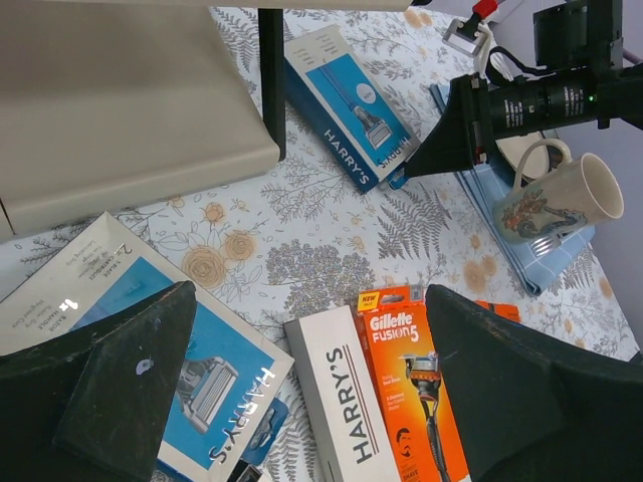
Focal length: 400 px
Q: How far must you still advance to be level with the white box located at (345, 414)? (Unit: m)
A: ~0.021 metres
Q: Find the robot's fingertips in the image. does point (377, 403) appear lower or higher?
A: Lower
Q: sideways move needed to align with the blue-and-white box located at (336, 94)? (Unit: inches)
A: Right: 1.0 inches
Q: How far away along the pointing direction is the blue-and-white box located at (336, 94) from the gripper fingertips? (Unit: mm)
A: ~342 millimetres
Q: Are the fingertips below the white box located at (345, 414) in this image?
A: No
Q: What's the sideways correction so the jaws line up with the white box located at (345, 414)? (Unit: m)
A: Right: 0.028 metres
